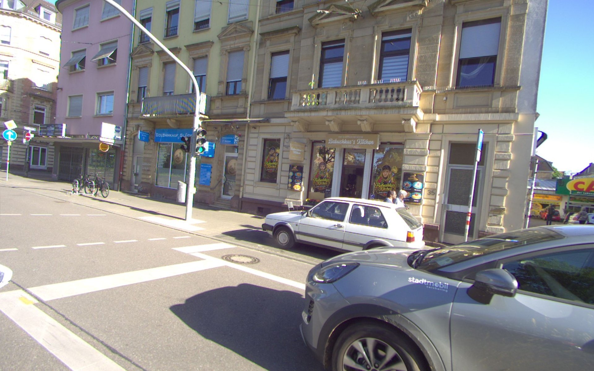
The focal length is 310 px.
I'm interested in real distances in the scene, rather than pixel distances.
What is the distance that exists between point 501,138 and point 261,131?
885 cm

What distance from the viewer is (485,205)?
9.20 meters

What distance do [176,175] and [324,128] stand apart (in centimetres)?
917

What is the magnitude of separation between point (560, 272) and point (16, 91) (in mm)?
44364

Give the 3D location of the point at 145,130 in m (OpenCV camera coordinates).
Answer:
(-8.82, -3.55, 17.61)

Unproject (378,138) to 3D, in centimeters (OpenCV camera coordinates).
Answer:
(276, -185, 1051)

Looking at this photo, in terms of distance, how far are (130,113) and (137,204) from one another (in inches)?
296

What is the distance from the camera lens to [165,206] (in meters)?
13.6

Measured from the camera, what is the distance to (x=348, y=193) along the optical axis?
1620 centimetres

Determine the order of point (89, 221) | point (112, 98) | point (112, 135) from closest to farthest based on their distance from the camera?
point (89, 221) < point (112, 135) < point (112, 98)

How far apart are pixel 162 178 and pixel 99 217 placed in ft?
26.2

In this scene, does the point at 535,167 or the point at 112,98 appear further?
the point at 112,98

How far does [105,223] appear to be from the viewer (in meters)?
8.64

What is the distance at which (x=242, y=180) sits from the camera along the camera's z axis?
13.9 m

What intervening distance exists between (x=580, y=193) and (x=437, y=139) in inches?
1738

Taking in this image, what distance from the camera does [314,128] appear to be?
12.0 metres

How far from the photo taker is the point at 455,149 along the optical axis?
979 centimetres

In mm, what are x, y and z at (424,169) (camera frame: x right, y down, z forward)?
(4096, -757, 9899)

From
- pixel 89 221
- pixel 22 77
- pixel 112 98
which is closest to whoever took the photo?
pixel 89 221

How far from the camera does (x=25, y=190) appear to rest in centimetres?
1461

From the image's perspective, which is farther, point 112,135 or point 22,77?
point 22,77

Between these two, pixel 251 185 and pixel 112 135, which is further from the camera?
pixel 112 135

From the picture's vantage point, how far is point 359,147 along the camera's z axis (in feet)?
35.7
